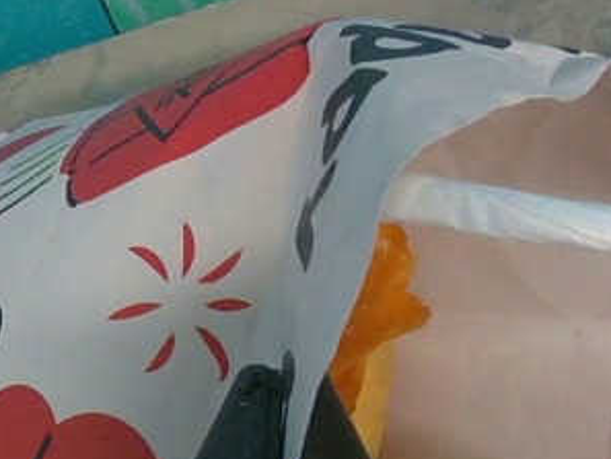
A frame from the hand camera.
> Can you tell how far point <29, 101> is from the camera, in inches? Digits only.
17.0
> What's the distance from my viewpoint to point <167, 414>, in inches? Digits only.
4.7
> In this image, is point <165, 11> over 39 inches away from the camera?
no
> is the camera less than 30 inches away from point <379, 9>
yes
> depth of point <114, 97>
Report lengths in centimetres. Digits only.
42.3
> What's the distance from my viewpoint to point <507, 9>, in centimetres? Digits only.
40.3
